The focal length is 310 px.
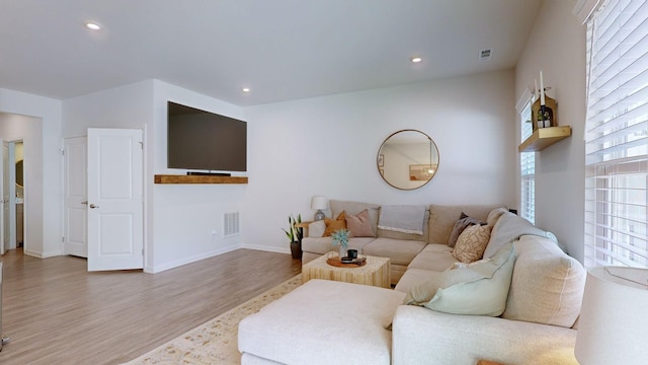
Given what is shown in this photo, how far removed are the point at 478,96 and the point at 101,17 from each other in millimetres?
4135

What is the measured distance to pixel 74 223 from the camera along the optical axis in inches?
196

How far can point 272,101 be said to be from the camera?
5.29m

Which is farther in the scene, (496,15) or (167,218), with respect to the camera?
(167,218)

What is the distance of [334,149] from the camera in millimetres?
4898

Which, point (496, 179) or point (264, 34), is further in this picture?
point (496, 179)

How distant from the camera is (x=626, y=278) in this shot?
0.79 m

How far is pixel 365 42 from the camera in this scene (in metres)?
3.06

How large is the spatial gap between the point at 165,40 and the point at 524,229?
3417mm

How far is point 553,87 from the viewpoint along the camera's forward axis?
6.88 ft

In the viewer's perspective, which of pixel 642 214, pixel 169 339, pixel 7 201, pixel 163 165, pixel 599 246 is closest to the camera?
pixel 642 214

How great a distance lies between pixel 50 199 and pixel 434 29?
20.0 feet

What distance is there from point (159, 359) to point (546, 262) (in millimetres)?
2346

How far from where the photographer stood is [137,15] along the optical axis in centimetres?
254

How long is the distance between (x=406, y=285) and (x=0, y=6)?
379cm

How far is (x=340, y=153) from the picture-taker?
4.86 metres

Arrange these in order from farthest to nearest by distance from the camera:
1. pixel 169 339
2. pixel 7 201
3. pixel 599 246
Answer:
pixel 7 201 → pixel 169 339 → pixel 599 246

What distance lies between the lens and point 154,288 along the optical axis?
138 inches

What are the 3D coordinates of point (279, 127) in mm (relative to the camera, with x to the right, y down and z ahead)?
(-758, -949, 5320)

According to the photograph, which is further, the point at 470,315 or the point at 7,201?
the point at 7,201

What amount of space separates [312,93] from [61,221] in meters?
4.64

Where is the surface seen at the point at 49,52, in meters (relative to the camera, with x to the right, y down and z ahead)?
(-2.85, -1.35, 3.21)

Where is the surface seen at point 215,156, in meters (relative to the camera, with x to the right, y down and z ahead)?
(-1.72, -0.41, 4.89)
